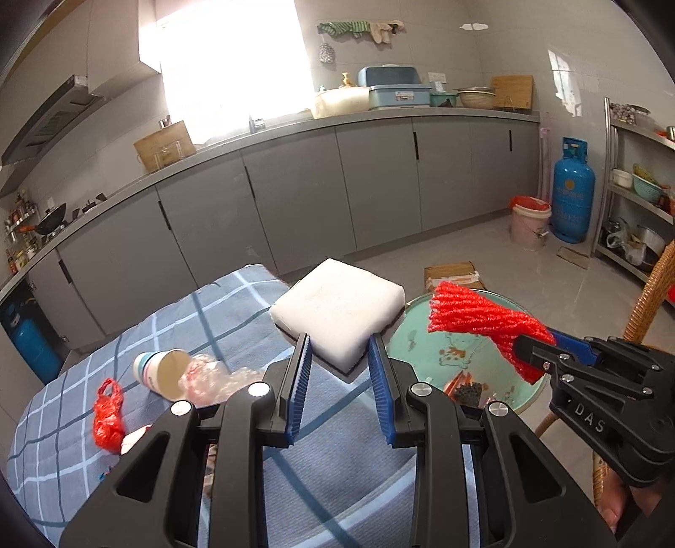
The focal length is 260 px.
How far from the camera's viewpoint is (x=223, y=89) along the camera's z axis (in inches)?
46.59

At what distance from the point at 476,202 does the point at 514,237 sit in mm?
329

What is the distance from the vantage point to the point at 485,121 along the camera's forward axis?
1.179m

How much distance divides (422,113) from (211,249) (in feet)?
4.068

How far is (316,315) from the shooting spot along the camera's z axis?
12.7 cm

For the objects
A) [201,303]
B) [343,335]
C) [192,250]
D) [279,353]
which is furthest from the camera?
[192,250]

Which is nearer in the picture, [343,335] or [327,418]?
[343,335]

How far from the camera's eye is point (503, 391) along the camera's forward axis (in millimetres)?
327

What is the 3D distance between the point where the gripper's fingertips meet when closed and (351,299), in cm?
2.5

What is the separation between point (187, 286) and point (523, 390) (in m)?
1.380

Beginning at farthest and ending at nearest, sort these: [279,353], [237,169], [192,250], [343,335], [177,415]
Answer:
[192,250]
[237,169]
[279,353]
[343,335]
[177,415]

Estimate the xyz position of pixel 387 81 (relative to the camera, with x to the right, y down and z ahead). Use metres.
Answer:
(0.307, -1.206, 1.252)

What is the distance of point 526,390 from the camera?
0.245 metres

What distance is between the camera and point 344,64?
51.26 inches

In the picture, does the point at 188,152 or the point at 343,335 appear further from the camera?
the point at 188,152

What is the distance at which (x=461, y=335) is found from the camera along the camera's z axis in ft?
1.304

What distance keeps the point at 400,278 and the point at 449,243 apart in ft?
1.466

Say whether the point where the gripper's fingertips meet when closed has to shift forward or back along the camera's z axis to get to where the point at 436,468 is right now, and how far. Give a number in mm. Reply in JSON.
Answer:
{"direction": "back", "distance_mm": 87}

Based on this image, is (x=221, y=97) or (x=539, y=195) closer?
(x=221, y=97)

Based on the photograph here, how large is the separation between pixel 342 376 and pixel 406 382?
45 mm

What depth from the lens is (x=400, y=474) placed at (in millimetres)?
166

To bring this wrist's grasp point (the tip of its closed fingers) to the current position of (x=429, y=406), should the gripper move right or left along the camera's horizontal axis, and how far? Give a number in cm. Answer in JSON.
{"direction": "right", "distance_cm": 2.7}

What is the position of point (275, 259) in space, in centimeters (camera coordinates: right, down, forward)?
(-31.1, -8.6, 126.8)

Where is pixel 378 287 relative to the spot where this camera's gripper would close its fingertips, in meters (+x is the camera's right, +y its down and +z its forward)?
(0.021, -0.029, 0.004)

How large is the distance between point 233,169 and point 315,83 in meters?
0.907

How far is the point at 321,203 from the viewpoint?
119.2 cm

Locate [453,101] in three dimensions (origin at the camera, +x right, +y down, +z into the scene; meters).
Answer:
(0.726, -1.105, 1.249)
